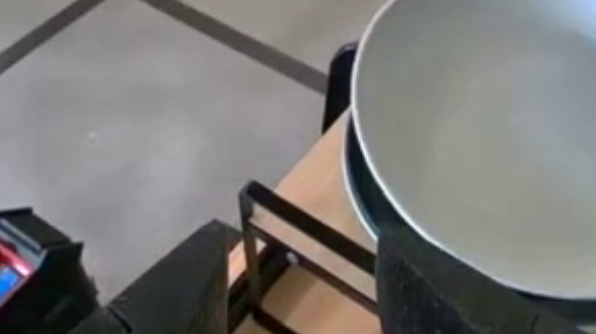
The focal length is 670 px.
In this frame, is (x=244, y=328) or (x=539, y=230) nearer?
(x=539, y=230)

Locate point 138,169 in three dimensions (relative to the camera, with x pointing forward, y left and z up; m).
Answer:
(1.716, 0.420, -0.005)

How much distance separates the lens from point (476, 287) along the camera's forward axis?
84 mm

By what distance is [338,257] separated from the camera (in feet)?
1.140

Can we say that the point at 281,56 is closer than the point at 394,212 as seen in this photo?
No

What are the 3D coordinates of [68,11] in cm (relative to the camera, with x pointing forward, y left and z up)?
(211.1, 75.5, 51.2)

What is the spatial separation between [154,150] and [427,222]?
57.77 inches

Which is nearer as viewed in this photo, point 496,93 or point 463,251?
point 463,251

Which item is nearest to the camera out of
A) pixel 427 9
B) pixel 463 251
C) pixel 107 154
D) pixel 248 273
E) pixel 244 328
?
pixel 463 251

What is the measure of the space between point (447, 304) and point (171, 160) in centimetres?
169.2

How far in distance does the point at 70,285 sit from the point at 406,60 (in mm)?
938

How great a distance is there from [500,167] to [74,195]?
1.445 meters

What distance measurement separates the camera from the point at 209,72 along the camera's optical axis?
194.7cm

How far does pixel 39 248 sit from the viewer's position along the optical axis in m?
1.063

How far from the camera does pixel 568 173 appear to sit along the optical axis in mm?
377

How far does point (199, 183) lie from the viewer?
169.3 centimetres

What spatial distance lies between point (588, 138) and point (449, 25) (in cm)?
10.0

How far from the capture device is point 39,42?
2014mm

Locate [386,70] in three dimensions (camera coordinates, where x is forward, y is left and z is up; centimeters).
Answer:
(37.0, -4.8, 5.4)

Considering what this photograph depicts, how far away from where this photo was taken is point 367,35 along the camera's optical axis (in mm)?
356

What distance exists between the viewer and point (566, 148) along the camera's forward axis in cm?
38.3

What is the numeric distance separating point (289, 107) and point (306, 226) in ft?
5.002

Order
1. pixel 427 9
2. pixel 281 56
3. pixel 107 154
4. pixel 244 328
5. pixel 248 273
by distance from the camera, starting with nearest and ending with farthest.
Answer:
pixel 427 9
pixel 248 273
pixel 244 328
pixel 107 154
pixel 281 56
